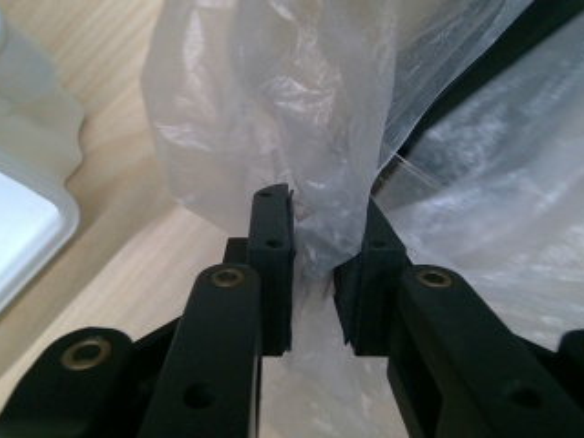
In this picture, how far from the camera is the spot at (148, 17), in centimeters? 18.4
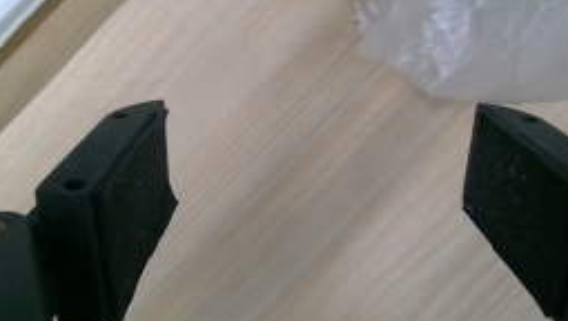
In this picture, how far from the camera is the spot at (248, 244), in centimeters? 17.2
